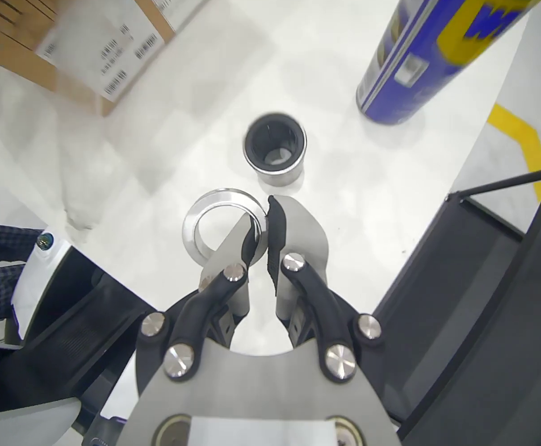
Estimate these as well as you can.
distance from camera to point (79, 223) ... 260 mm
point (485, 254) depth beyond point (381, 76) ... 538 mm
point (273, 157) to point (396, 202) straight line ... 139 mm
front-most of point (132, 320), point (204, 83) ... Point (204, 83)
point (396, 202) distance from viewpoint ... 220 mm
